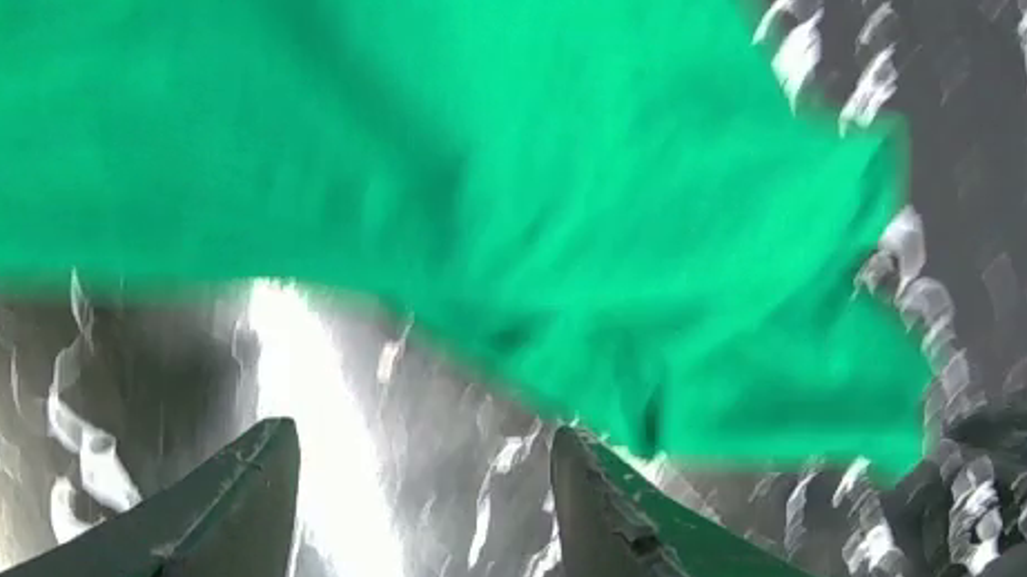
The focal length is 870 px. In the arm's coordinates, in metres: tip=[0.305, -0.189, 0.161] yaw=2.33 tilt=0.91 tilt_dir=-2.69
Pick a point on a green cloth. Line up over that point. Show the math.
Green cloth: at (419, 56)
Going straight down, the gripper lands at: (266, 387)
Gap right in the picture ≈ 0.034 m
Gap up in the picture ≈ 0.100 m
Picture right, in the arm's axes = (cos(yaw), sin(yaw)) = (cos(2.33), sin(2.33)) = (-0.688, 0.725)
Picture up, in the arm's axes = (-sin(yaw), cos(yaw)) = (-0.725, -0.688)
Move = gap right * picture right + gap up * picture up = 0.034 * (-0.688, 0.725) + 0.100 * (-0.725, -0.688) = (-0.096, -0.044) m
New position = tip + move = (0.305, -0.189) + (-0.096, -0.044) = (0.209, -0.233) m
Length of the move = sqrt((-0.096)^2 + (-0.044)^2) = 0.106 m
Lined up already (within 0.02 m)? 0.106 >= 0.02, so no
